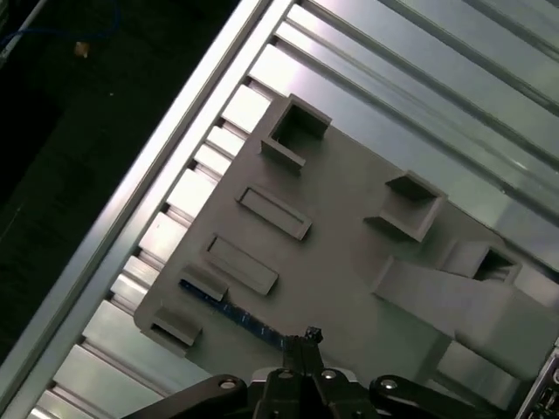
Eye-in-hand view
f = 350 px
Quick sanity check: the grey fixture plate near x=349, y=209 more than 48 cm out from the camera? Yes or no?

no

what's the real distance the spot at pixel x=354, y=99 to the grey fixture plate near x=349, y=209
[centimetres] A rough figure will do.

approximately 9 cm

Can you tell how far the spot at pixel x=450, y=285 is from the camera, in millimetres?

approximately 164 mm

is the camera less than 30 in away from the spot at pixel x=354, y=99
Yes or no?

yes

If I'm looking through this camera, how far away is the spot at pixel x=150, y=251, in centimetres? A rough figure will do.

approximately 26 cm

